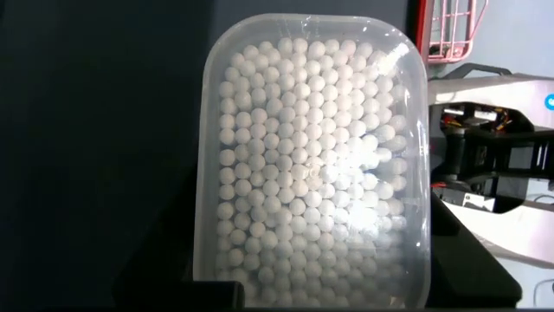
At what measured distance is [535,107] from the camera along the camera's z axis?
900 millimetres

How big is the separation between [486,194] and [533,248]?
19.0cm

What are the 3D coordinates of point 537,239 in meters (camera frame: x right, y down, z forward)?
(0.778, 0.237, 0.882)

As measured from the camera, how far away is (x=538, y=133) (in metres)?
0.80

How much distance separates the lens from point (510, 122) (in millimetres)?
938

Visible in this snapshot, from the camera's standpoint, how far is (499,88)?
0.89m

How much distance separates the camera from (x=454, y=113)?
92.2cm

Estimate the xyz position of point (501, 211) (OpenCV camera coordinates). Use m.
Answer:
(0.677, 0.153, 0.887)

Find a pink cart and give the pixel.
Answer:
(451, 25)

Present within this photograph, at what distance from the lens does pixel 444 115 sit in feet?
3.04

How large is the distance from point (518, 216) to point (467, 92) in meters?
0.40

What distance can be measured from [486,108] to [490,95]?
41mm

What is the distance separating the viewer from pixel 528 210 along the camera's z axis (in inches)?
34.68

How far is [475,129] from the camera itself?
0.91 metres

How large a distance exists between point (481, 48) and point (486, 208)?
1.926ft
